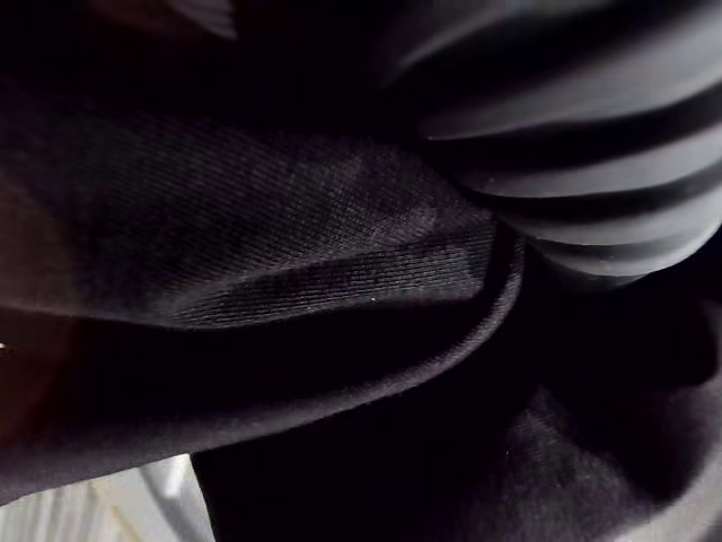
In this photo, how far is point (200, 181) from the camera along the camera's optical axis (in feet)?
0.166

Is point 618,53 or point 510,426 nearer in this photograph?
point 618,53

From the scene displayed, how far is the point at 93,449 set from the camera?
0.204ft

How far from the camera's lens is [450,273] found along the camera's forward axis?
0.071m

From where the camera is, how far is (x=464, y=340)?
75mm

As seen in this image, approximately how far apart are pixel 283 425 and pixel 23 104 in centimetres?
6.2

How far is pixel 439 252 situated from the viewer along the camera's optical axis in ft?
0.223

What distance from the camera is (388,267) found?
0.213 ft

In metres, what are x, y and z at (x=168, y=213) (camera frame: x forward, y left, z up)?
(0.051, 0.030, 0.010)

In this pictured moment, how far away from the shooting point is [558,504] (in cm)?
7.3

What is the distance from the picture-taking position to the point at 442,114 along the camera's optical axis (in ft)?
0.192

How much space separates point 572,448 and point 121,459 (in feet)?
0.309

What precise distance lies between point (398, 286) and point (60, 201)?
5.3 cm

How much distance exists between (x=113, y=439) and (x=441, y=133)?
8.2 centimetres

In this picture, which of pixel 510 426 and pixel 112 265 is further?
pixel 510 426

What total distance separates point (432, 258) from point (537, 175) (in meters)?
0.025

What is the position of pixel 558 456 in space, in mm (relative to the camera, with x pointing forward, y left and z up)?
(75, -42, -39)

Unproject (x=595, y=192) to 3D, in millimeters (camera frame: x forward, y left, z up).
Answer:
(69, -45, 18)

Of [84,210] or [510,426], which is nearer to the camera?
[84,210]

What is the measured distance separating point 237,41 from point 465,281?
0.062 meters

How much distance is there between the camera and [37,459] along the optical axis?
0.189 ft
